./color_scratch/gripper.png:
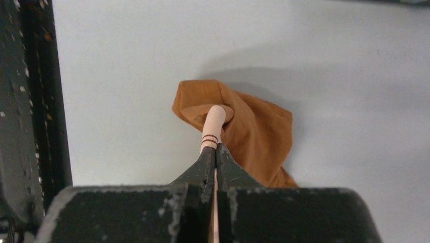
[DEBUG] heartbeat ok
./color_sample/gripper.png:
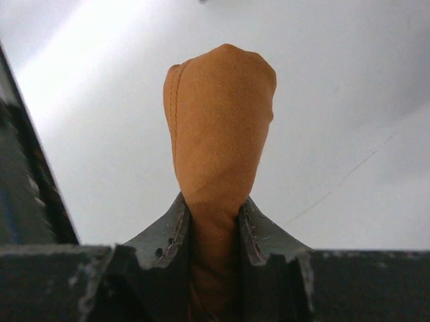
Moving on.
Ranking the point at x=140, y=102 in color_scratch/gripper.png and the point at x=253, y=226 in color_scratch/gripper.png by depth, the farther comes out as the point at x=140, y=102 in color_scratch/gripper.png.
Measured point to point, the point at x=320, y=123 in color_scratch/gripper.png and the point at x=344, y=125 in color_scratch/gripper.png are 4.6 cm apart.
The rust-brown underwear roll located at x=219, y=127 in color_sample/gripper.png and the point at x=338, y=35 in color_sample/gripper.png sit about 22.7 cm from each other.
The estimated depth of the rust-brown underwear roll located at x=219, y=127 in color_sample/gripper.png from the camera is 11.2 cm.
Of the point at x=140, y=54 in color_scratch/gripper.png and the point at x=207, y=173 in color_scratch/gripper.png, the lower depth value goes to the point at x=207, y=173 in color_scratch/gripper.png.
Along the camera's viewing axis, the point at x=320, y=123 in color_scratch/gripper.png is 34.2 cm out.
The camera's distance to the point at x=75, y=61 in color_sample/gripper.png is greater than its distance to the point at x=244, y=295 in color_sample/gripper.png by 28.9 cm.
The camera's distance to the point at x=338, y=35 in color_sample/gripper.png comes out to 27.5 cm.
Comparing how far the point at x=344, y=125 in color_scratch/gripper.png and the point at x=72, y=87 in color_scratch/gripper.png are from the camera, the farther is the point at x=344, y=125 in color_scratch/gripper.png.
